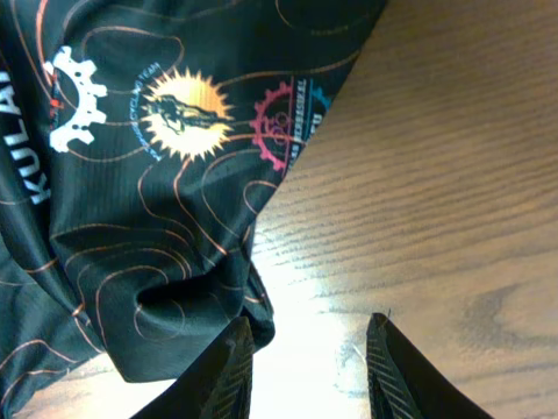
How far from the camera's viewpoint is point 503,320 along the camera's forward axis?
0.691 ft

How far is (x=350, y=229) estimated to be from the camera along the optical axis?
0.652 ft

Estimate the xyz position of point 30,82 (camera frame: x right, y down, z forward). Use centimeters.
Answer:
(-11.3, -5.8, 18.0)

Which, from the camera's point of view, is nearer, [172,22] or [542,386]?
[172,22]

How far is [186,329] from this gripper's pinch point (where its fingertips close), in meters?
0.109

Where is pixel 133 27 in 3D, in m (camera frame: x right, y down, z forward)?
(-0.067, -0.083, 0.177)

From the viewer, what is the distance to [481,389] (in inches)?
8.59

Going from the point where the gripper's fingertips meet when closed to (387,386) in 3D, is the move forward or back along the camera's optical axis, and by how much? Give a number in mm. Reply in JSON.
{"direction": "back", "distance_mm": 30}

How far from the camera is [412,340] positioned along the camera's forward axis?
0.692ft

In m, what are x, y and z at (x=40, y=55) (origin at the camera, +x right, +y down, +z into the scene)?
(-0.108, -0.070, 0.178)

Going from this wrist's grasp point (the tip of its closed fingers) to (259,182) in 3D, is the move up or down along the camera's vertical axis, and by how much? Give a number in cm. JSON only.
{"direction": "up", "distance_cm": 4.8}

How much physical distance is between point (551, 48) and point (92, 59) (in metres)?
0.228

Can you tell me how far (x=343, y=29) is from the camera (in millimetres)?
179

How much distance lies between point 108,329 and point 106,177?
0.073 meters

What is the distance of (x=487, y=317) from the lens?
0.210 metres

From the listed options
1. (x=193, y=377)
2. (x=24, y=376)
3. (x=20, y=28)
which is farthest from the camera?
(x=24, y=376)

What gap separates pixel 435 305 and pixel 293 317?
81 mm

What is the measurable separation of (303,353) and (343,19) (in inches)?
6.91

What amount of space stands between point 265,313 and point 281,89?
0.116 metres

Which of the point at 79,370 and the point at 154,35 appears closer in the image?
the point at 154,35

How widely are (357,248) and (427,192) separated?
0.048 meters

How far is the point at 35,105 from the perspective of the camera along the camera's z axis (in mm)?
182

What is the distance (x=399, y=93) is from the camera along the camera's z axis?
18.7cm

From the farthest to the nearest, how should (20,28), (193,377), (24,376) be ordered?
(24,376) → (20,28) → (193,377)

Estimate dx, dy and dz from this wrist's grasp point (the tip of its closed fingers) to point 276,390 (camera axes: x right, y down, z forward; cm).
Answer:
(-0.8, 6.8, 11.9)

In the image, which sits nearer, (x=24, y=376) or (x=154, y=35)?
(x=154, y=35)

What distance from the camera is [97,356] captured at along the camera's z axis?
207 mm
